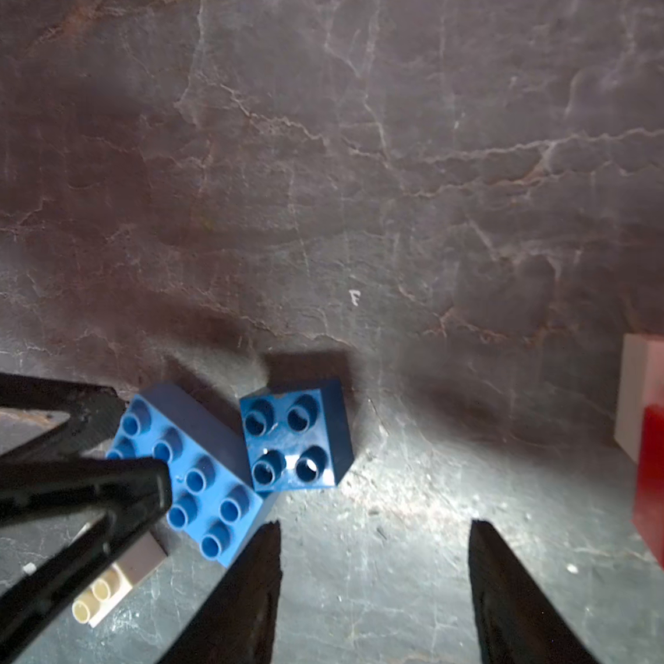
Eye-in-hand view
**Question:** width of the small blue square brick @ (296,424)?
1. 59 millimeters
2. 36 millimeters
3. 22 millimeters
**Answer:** 2. 36 millimeters

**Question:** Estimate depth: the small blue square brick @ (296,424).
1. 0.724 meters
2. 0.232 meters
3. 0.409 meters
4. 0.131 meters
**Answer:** 4. 0.131 meters

